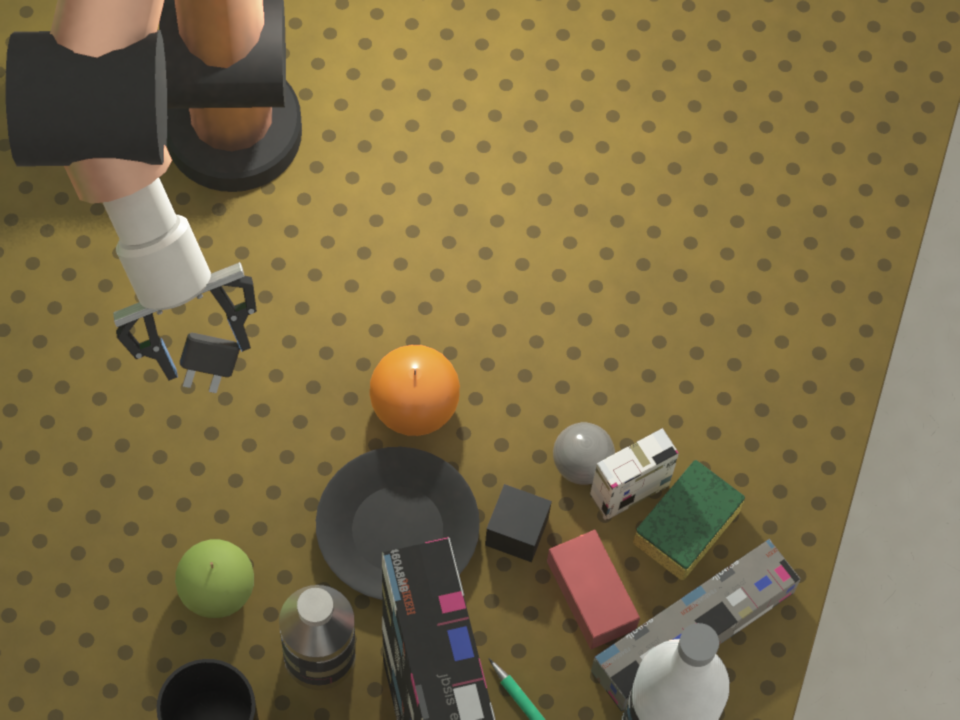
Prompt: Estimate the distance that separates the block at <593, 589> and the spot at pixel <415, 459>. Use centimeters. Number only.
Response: 21

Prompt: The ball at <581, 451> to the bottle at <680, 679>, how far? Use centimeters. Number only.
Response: 33

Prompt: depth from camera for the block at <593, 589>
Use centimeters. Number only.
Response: 213

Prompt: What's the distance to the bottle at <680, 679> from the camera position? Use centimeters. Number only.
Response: 189

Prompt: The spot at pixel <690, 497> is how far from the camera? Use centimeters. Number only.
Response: 217

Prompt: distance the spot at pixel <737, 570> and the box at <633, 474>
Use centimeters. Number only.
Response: 13

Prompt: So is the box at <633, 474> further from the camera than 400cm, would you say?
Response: Nope

